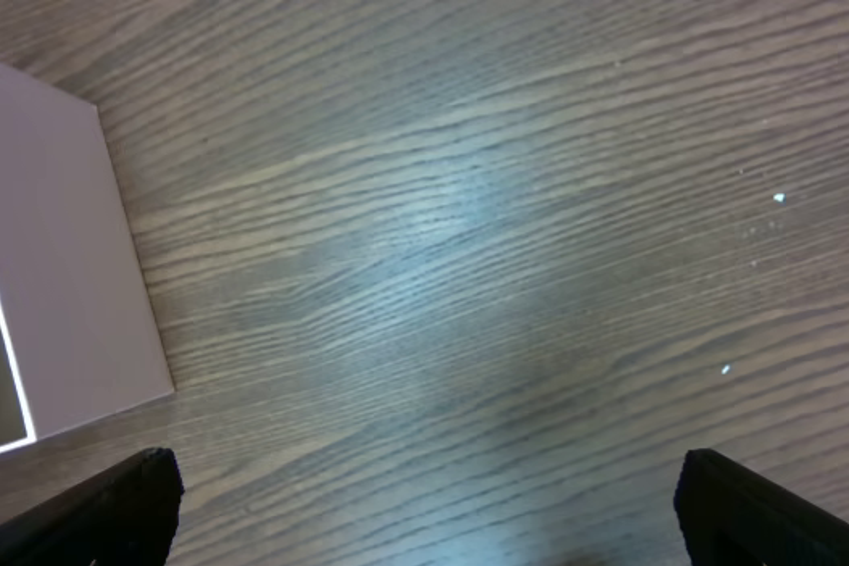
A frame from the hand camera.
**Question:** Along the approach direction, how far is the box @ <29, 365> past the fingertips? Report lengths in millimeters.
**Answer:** 115 mm

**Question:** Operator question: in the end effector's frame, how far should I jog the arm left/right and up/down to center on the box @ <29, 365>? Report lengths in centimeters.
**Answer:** left 16.8 cm; down 5.1 cm

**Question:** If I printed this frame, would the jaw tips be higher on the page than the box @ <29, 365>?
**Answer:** no

